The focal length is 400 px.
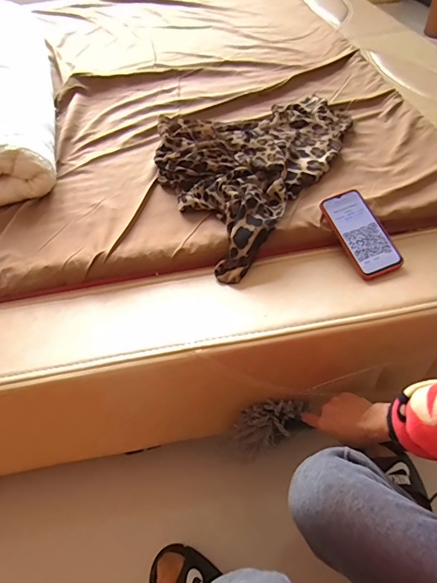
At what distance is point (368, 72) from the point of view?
3.711 feet

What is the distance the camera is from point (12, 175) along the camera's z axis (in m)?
0.857

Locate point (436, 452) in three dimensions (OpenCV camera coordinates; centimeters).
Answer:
(25.6, 18.9, 46.7)

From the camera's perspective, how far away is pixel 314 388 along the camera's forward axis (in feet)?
2.302

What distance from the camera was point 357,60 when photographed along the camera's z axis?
1.200 m

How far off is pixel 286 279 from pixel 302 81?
785mm

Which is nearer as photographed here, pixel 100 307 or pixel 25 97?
pixel 100 307

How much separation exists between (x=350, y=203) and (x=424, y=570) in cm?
54.5

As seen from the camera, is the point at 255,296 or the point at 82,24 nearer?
the point at 255,296

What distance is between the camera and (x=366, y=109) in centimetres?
99.2

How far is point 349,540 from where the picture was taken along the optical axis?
1.430 feet

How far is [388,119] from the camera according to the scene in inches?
37.87

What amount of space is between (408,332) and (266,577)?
42.6cm

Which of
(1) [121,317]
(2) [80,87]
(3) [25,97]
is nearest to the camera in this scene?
(1) [121,317]

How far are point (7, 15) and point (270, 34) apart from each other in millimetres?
954

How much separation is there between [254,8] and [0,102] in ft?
4.000

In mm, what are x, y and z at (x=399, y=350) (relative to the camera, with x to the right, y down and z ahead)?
(307, 100, 673)

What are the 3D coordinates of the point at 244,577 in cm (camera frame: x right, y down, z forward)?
(2.5, 27.1, 37.6)

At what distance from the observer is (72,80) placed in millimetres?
1225

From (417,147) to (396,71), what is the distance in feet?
1.712

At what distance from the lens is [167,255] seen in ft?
2.328

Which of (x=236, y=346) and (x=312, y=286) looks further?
(x=312, y=286)

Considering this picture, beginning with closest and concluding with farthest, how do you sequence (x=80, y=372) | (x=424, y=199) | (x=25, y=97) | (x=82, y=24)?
(x=80, y=372), (x=424, y=199), (x=25, y=97), (x=82, y=24)
